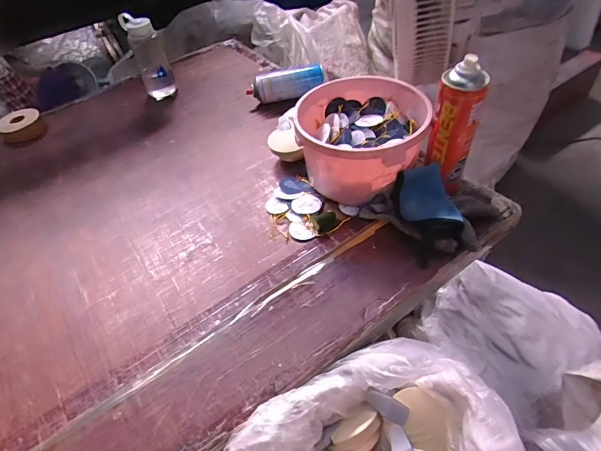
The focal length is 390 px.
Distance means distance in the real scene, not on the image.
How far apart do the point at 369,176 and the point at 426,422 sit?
0.349 m

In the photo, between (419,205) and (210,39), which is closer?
(419,205)

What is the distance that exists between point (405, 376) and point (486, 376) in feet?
1.666

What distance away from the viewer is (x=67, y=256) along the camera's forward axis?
66.6 centimetres

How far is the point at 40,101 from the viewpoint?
51.74 inches

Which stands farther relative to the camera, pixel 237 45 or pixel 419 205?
pixel 237 45

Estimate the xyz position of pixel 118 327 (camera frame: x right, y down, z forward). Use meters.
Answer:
(-0.263, 0.149, 0.564)

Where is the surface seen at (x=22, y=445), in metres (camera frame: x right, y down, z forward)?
(-0.337, 0.266, 0.470)

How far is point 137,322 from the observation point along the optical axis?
56.7 centimetres

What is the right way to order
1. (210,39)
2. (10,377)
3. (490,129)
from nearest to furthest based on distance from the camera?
(10,377) → (490,129) → (210,39)

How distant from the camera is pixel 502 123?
1256 millimetres

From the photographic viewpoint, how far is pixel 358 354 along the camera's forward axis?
19.77 inches

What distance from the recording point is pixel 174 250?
0.656 meters

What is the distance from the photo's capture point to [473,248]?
59.2 cm

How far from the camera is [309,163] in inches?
26.62

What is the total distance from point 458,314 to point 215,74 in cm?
88.8

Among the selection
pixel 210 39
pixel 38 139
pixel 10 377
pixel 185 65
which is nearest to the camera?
pixel 10 377

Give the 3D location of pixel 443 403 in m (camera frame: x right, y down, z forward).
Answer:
(0.171, 0.214, 0.468)

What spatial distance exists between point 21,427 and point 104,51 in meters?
2.140

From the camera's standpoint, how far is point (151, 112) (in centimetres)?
97.6

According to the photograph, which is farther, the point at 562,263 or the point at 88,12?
the point at 88,12

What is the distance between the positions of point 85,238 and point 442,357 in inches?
23.99

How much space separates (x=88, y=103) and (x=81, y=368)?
75.3 cm
